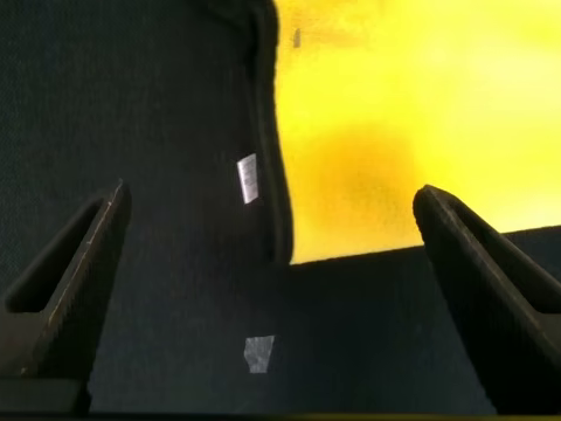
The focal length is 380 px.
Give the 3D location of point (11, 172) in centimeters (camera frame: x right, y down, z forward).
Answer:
(-14.8, -2.1, 19.2)

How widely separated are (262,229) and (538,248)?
6.88 inches

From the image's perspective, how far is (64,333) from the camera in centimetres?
7.1

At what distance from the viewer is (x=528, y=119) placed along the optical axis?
0.724 feet

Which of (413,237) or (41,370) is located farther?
(413,237)

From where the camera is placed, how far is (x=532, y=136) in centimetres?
22.3

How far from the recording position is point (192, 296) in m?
0.224

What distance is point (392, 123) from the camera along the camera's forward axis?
21.0 cm

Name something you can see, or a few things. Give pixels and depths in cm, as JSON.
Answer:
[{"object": "yellow towel", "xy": [433, 105], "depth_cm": 21.1}]

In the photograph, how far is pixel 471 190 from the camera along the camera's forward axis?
224 millimetres

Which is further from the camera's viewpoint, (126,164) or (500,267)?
(126,164)

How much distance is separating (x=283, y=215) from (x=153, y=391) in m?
0.140

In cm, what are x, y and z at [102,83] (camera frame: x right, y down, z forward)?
(-9.5, -6.8, 19.2)

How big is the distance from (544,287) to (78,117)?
0.207 m

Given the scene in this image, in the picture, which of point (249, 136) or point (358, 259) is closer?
point (249, 136)

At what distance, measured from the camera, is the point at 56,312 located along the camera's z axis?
0.229 feet

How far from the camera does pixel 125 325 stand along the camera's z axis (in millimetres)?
221

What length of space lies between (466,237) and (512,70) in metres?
0.160
